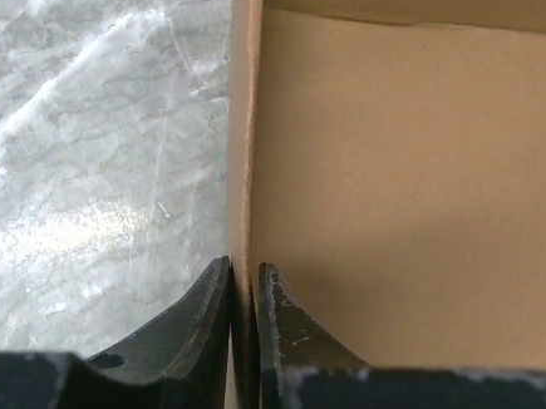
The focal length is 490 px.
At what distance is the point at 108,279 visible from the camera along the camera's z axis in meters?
0.184

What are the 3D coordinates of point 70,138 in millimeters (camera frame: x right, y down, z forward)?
(-78, -25, 188)

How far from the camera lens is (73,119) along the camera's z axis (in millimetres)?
189

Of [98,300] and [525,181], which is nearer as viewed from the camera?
[98,300]

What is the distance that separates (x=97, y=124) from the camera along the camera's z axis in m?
0.190

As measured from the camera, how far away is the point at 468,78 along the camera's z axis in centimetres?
21.1

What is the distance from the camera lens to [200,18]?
0.667ft

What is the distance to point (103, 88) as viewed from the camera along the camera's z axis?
19.3 centimetres

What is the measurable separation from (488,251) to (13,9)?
0.213m

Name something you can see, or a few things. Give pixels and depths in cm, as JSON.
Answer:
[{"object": "box", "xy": [432, 162], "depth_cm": 20.3}, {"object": "bare bench", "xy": [32, 99], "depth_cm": 18.7}]

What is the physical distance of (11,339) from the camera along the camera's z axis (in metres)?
0.175

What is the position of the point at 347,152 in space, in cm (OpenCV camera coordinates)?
(3.0, -2.1, 19.8)

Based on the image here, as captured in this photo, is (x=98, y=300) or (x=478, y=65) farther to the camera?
(x=478, y=65)

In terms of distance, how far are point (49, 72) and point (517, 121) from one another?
0.636 feet

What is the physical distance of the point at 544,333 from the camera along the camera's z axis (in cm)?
20.2

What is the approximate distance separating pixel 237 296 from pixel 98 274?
0.078m

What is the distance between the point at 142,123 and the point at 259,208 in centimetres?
5.7
